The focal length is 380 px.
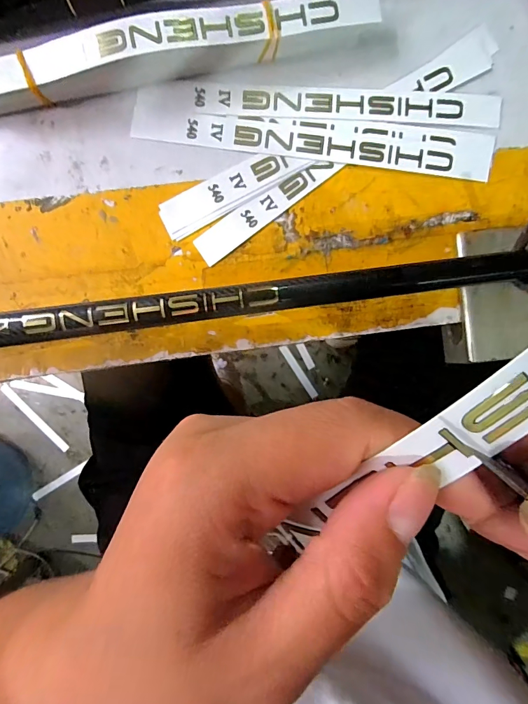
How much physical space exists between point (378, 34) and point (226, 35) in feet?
0.323

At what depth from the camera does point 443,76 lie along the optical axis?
0.240 meters

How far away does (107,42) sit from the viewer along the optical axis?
0.701ft

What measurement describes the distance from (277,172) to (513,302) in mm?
174

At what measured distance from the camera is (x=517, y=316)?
9.69 inches

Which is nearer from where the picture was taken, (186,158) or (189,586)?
(189,586)

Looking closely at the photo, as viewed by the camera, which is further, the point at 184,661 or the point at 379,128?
the point at 379,128

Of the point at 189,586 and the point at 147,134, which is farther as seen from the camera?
the point at 147,134

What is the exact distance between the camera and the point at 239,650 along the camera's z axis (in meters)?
0.080

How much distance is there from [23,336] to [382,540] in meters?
0.210

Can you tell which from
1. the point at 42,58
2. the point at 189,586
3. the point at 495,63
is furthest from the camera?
the point at 495,63

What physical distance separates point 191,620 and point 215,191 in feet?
0.745

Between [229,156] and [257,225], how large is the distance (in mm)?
47

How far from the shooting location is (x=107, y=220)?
24.1cm

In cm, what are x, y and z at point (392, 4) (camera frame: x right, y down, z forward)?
(8.1, -21.9, 23.8)

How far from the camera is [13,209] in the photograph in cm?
23.9

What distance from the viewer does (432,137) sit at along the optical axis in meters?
0.242

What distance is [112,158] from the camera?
0.787ft

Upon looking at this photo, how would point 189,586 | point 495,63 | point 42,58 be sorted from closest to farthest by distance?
point 189,586, point 42,58, point 495,63

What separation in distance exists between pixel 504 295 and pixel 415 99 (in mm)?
138

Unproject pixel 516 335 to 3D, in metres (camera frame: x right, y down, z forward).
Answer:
(0.165, -0.011, 0.246)

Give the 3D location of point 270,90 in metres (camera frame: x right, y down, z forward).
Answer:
(0.004, -0.166, 0.238)

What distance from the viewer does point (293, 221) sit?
9.61 inches
